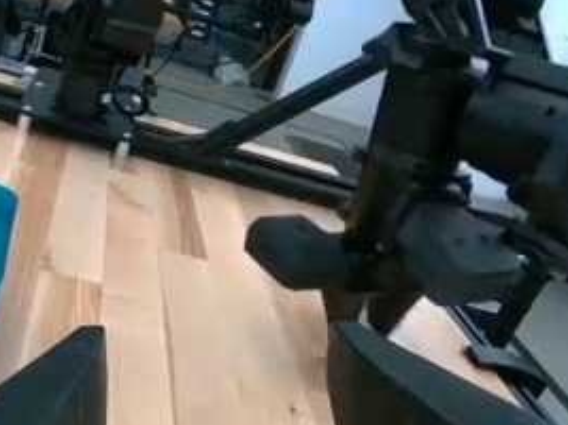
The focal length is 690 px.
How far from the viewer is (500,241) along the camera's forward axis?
16.70 inches

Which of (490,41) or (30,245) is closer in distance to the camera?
(490,41)

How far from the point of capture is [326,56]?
387.6 centimetres

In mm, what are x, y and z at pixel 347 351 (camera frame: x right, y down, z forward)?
(9, 20, 100)

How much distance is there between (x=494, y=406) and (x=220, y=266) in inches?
19.66

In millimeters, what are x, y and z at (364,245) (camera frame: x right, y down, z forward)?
(49, 21, 454)

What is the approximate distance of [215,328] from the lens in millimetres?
478

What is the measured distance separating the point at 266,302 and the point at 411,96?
201 mm

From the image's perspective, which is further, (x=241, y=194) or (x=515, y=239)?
(x=241, y=194)

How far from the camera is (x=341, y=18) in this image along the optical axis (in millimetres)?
3816

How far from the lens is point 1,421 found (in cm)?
6.8

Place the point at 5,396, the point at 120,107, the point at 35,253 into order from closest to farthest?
the point at 5,396
the point at 35,253
the point at 120,107

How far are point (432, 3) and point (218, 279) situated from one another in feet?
0.852

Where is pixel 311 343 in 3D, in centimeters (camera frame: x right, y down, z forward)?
(1.8, 9.6, 51.2)

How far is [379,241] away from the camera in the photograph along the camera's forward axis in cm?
44.9

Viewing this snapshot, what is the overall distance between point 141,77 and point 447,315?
40.1 cm

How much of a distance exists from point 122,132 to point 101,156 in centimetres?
3.6

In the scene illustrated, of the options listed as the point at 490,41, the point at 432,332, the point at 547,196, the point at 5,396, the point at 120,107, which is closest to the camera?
the point at 5,396

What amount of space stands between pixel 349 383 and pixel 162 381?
0.320 meters

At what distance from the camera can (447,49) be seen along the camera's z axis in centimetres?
41.1

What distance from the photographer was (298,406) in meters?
0.430

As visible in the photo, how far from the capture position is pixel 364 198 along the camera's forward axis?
45.2 centimetres

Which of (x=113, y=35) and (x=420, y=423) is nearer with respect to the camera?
(x=420, y=423)
